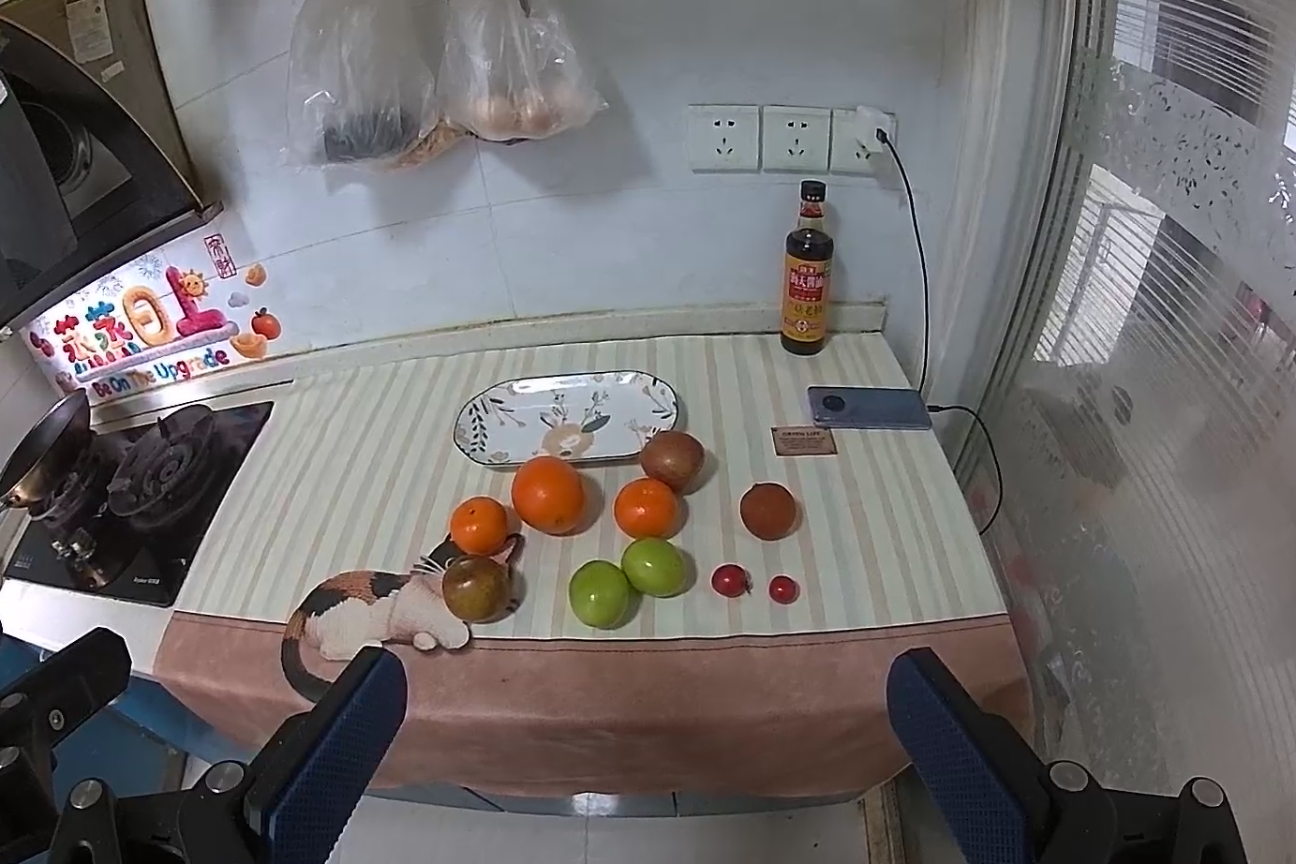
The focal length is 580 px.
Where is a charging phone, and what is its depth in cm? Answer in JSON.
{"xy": [835, 405], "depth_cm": 71.2}
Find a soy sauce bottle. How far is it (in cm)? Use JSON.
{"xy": [809, 248], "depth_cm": 67.7}
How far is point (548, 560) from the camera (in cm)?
59.5
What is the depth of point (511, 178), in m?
0.665
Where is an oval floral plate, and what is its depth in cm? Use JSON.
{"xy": [580, 418], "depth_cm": 72.9}
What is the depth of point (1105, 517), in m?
0.474
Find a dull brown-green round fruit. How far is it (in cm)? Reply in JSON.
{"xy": [475, 587], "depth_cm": 52.0}
